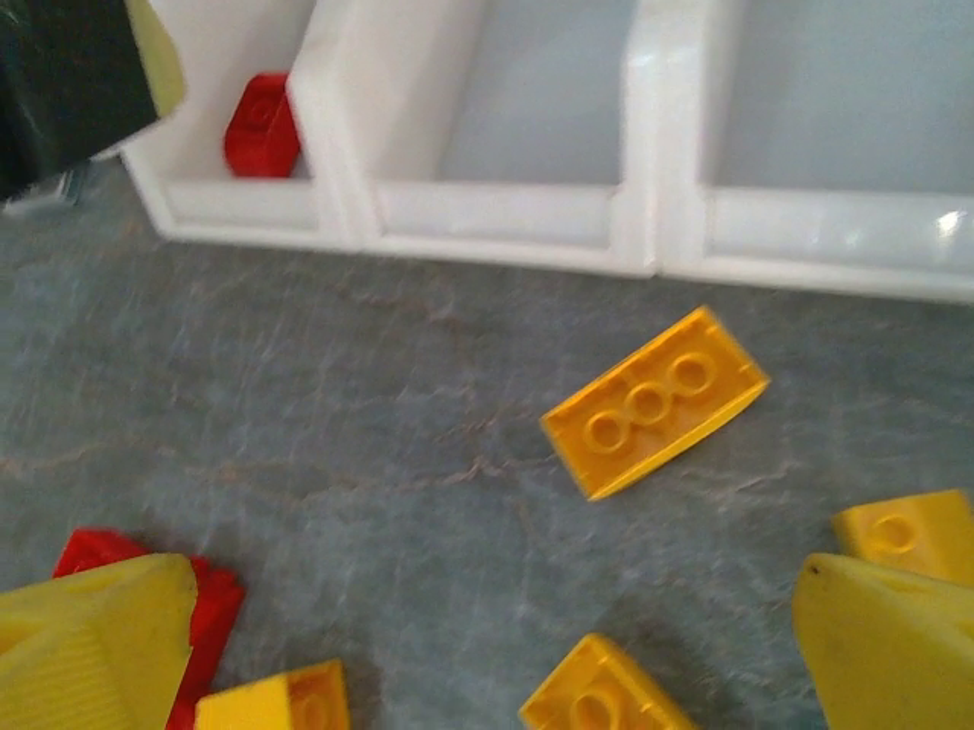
Once the photo is flipped top to bottom, which side of the frame holds the red lego at <264, 126>, right or left? Answer in JSON.
Answer:
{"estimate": "left"}
After a horizontal mirror of the image, is the yellow lego at <600, 694> found to the right or left of the red lego at <264, 126>? Answer in JSON.
Answer:
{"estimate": "left"}
Would the lens need a shorter focus distance for the red lego at <264, 126> than for the yellow lego at <600, 694>? Answer in JSON.
Answer:
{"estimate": "no"}
Would a student be correct in claiming the camera is closer to the red lego at <264, 126> than to the yellow lego at <600, 694>? Answer in JSON.
Answer:
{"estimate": "no"}
